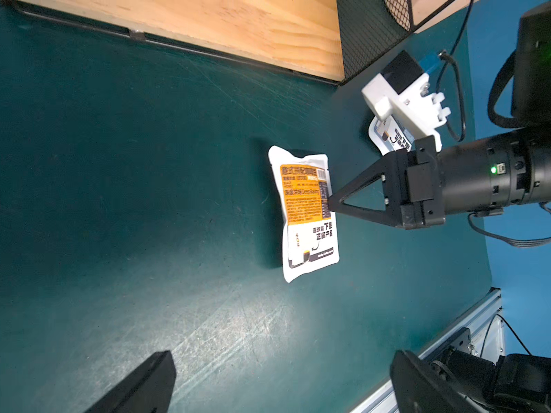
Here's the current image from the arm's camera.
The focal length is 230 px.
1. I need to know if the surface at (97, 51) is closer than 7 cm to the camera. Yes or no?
No
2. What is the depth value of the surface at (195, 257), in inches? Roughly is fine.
8 in
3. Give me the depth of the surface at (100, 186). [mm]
169 mm
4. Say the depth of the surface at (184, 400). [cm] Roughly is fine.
18 cm
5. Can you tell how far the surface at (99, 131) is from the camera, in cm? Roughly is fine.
17 cm
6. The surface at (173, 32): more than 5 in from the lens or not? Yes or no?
Yes
